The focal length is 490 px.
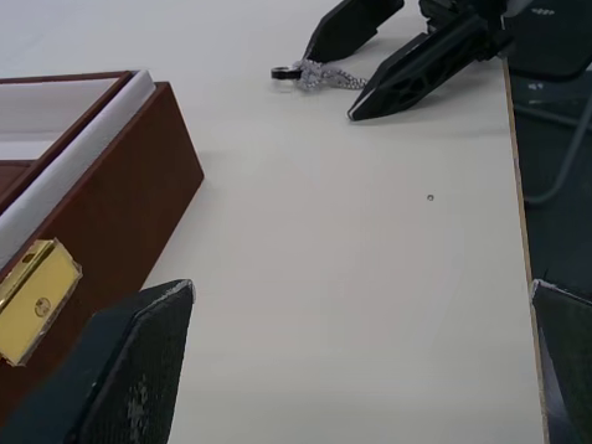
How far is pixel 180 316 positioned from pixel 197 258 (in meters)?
0.11

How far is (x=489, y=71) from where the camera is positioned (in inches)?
10.50

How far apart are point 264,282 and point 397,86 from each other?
0.12m

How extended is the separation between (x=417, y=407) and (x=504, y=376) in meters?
0.03

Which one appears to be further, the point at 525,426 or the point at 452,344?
the point at 452,344

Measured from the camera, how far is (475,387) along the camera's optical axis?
13.6 centimetres

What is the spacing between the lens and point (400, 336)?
0.15m

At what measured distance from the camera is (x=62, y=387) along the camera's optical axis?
0.06 metres

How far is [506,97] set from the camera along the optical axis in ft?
0.80

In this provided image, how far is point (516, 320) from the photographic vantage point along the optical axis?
0.15m

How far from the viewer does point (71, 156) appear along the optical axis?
164 mm

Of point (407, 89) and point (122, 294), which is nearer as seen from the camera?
point (122, 294)

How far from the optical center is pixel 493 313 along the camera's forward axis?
15.3 centimetres

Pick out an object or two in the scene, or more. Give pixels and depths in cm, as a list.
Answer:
- gold clasp (25, 311): 13.5 cm

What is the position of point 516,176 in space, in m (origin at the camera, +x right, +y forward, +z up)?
(0.093, 0.202, 0.019)

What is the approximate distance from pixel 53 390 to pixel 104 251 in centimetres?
11.7

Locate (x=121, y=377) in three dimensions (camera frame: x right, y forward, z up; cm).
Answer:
(-2.3, 6.5, -2.1)

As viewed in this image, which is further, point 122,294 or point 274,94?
point 274,94
